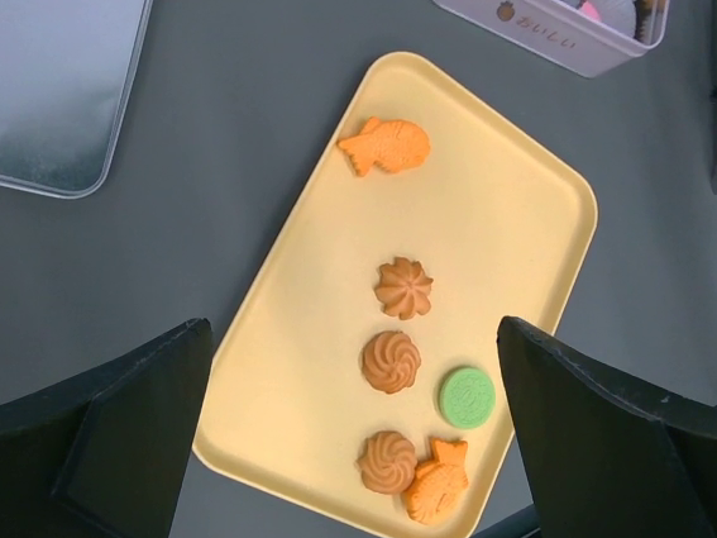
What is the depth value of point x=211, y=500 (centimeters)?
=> Its depth is about 30.0 centimetres.
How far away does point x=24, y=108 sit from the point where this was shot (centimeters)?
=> Maybe 27.1 centimetres.
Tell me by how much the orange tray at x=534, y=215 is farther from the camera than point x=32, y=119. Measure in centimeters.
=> Roughly 11.8 centimetres farther from the camera.
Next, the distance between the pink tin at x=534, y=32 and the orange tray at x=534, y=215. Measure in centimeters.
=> The distance is about 13.9 centimetres.
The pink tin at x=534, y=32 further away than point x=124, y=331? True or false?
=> True.
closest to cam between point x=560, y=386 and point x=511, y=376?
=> Pretty sure it's point x=560, y=386.
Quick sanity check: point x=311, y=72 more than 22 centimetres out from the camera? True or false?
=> True.
